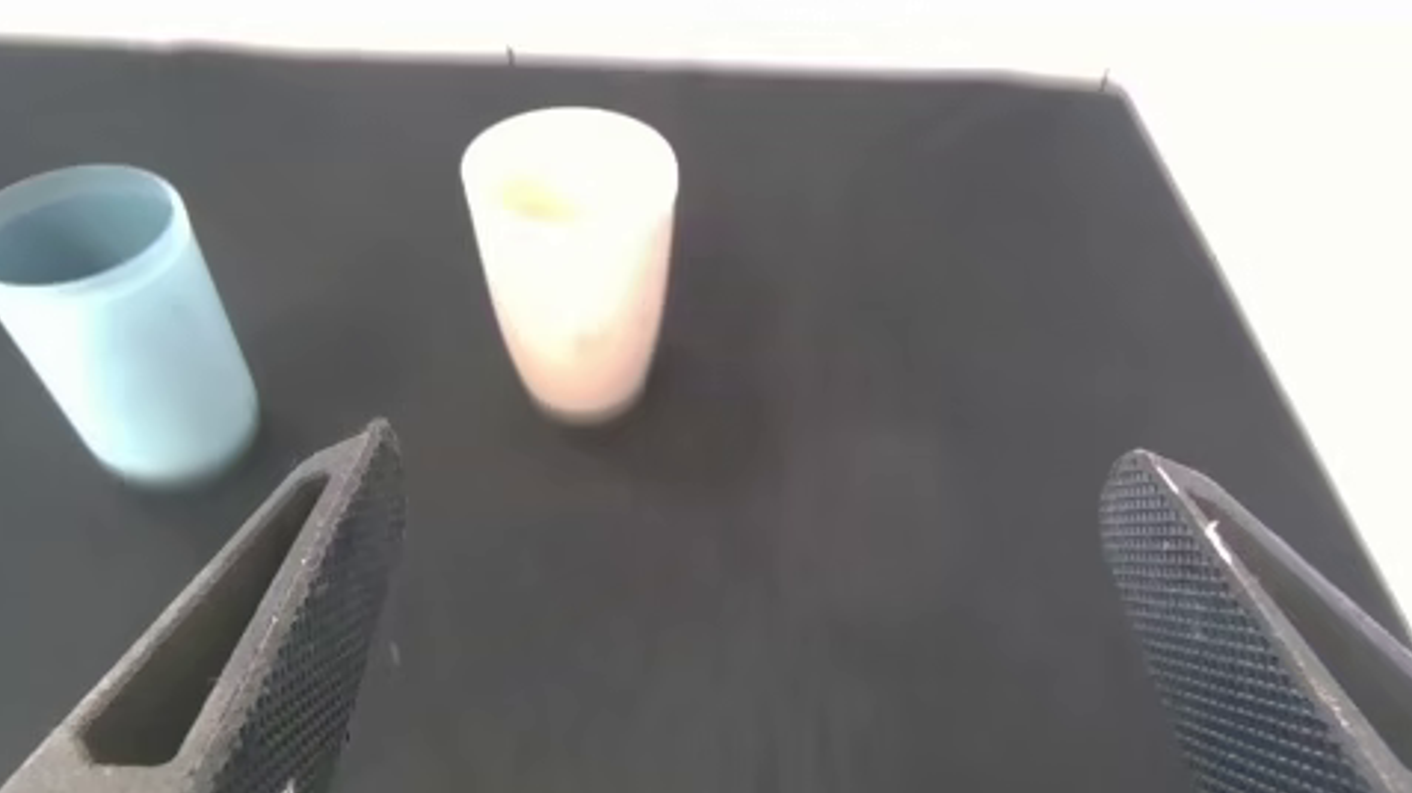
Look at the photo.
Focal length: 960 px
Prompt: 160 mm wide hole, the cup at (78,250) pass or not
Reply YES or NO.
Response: YES

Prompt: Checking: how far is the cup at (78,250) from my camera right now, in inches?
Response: 14.0 in

